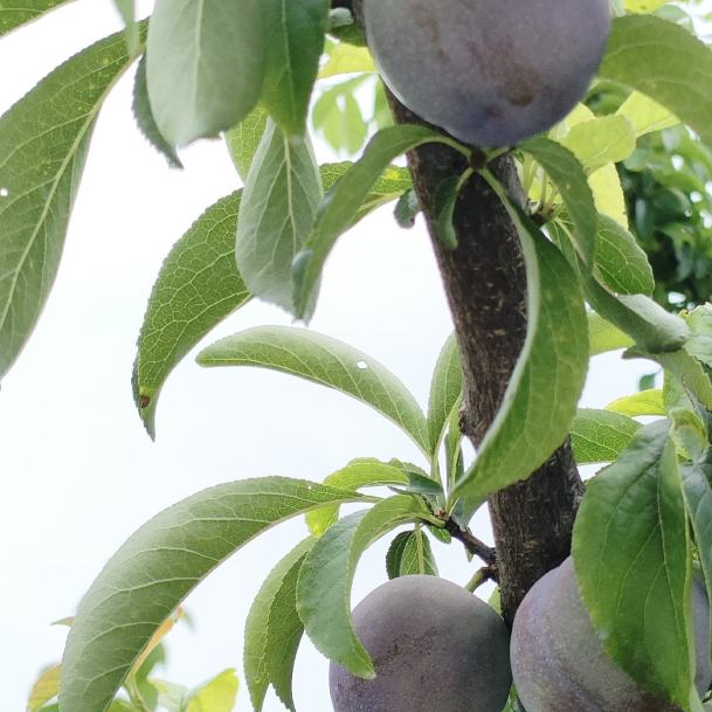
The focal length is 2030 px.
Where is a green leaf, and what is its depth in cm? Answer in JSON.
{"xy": [160, 589], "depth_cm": 49.5}
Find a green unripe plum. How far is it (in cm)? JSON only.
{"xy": [484, 11], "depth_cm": 37.3}
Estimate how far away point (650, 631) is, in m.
0.41
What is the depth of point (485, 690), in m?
0.48
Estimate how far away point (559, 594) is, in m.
0.44
